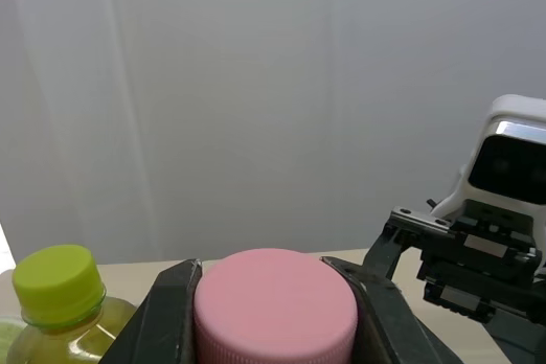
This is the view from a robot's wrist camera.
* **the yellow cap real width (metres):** 0.027
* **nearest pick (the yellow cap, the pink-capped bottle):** pink-capped bottle
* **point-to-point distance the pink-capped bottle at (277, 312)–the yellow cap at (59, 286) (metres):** 0.088
